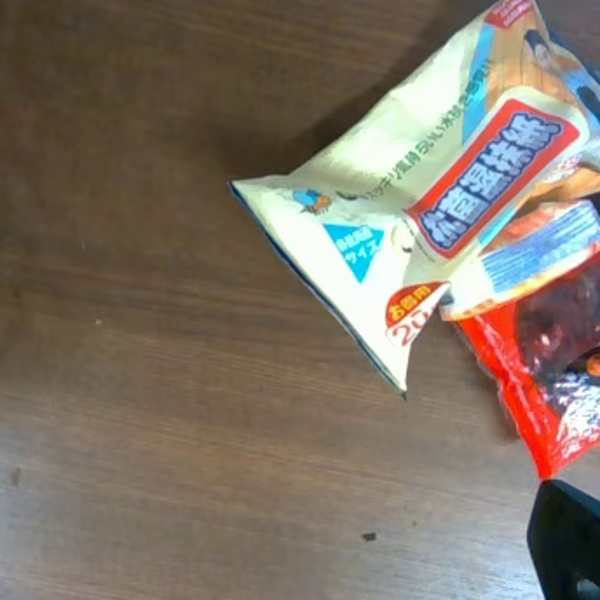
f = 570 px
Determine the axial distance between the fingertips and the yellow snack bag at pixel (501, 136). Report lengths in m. 0.220 meters
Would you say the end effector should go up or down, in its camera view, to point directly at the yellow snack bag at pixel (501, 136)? up
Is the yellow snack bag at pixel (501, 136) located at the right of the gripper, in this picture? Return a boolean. true
